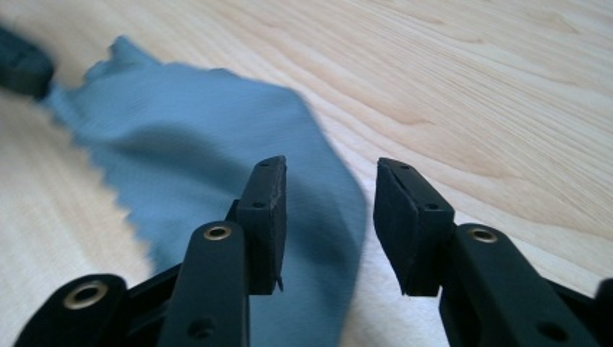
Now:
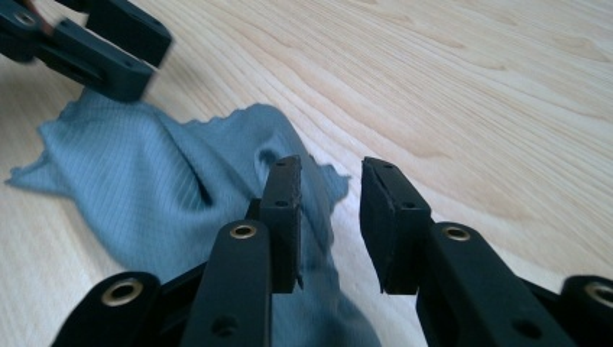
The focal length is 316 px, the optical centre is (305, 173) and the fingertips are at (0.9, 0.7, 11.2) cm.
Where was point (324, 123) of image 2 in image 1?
[310, 97]
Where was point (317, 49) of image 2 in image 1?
[300, 28]
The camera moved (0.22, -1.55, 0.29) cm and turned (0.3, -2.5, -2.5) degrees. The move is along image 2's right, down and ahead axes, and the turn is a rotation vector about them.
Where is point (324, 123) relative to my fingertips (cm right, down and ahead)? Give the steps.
Match in image 1: (310, 97)
Lens distortion: small
Corrected for the turn = (310, 97) rotated by (-0.3, 2.5, 2.5) degrees = (327, 99)
Parallax in y = 99 - 123 = -24 px
Pixels from centre = 99 - 173 = -74 px
Depth = (focal length × move down - pixels from centre × move ahead) / parallax = (316 × (-1.55) - (-74) × 0.29) / (-24) = (-489.8 - (-21.46)) / (-24) = -468.34 / (-24) = 19.5 cm
Right of the camera = (x - centre x) × depth / focal length = (324 - 305) × 19.5 / 316 = 1.2 cm
Down from the camera = (y - centre y) × depth / focal length = (123 - 173) × 19.5 / 316 = -3.1 cm
From the fingertips = (right, down, depth) - fingertips = (1.2, -3.1, 19.5) - (0.9, 0.7, 11.2) = (0.3, -3.8, 8.3) cm
Between the fingers? no
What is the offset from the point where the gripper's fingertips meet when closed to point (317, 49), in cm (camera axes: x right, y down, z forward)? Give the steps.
Match in image 1: (300, 28)
Lens distortion: small
Corrected for the turn = (300, 28) rotated by (-0.3, 2.5, 2.5) degrees = (320, 30)
Parallax in y = 30 - 49 = -19 px
Pixels from centre = 30 - 173 = -143 px
Depth = (focal length × move down - pixels from centre × move ahead) / parallax = (316 × (-1.55) - (-143) × 0.29) / (-19) = (-489.8 - (-41.47)) / (-19) = -448.33 / (-19) = 23.6 cm
Right of the camera = (x - centre x) × depth / focal length = (317 - 305) × 23.6 / 316 = 0.9 cm
Down from the camera = (y - centre y) × depth / focal length = (49 - 173) × 23.6 / 316 = -9.3 cm
From the fingertips = (right, down, depth) - fingertips = (0.9, -9.3, 23.6) - (0.9, 0.7, 11.2) = (0.0, -10.0, 12.4) cm
Between the fingers? no
